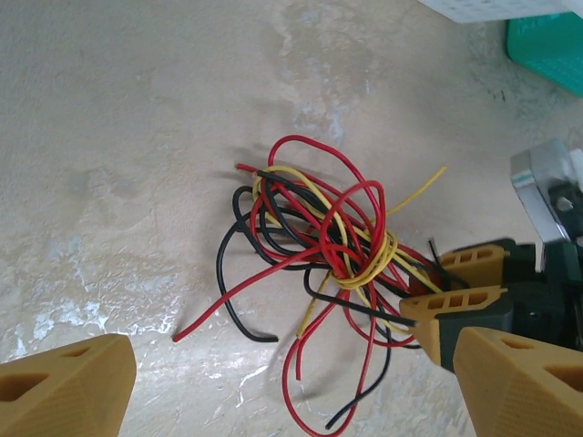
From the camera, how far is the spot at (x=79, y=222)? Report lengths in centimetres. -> I'd estimate 17cm.
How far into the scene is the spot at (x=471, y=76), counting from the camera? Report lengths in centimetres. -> Its depth is about 32cm.
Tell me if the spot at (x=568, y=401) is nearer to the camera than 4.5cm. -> No
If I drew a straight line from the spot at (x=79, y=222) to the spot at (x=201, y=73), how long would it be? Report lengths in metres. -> Best guess: 0.10m.
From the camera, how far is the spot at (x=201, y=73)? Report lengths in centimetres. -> Approximately 19cm.
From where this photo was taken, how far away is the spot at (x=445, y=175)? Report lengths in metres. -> About 0.31m from the camera.
